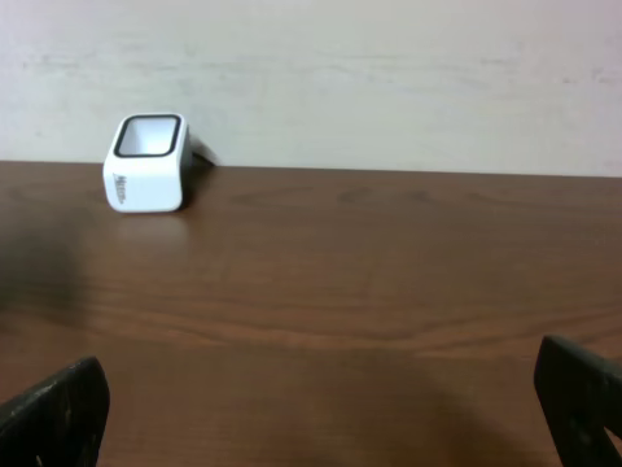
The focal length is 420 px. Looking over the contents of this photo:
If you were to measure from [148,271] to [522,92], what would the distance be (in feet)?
1.616

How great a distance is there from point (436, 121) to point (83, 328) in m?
0.471

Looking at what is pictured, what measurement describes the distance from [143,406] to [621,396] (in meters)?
0.279

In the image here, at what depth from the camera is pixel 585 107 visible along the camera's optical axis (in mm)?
531

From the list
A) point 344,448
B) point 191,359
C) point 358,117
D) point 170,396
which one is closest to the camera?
point 344,448

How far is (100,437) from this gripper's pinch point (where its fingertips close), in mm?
45

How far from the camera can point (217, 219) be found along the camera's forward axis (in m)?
0.485

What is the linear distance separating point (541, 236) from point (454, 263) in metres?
0.119

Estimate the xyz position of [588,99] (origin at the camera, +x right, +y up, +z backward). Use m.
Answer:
(0.351, 0.169, -0.526)

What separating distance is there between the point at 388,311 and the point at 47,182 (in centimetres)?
50.3

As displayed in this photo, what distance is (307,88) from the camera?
1.809 ft

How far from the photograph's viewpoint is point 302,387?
29.0cm

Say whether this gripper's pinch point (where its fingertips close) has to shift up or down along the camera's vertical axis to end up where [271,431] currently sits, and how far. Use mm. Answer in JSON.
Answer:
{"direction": "down", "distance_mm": 89}

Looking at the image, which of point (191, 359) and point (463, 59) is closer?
point (191, 359)

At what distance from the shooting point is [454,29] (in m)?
0.500

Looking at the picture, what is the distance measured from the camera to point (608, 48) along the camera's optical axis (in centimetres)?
49.5

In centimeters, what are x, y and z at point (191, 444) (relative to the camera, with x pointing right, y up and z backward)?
(-7.3, -12.9, -25.5)

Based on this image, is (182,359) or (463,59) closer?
(182,359)

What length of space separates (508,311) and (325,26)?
1.264 feet

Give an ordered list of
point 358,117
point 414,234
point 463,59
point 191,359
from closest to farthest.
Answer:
point 191,359, point 414,234, point 463,59, point 358,117

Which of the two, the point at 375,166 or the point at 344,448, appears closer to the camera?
the point at 344,448

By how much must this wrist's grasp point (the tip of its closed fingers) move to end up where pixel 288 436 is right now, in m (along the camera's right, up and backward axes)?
(-0.014, -0.091, -0.164)

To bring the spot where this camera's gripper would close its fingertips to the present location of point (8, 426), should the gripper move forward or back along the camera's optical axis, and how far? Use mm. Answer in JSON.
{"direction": "back", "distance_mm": 30}

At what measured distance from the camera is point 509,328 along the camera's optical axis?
336mm

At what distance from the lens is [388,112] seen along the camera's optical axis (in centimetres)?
55.7

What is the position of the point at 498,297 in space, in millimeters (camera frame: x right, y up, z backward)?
(165, -56, -369)

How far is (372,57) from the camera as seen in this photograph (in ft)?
1.721
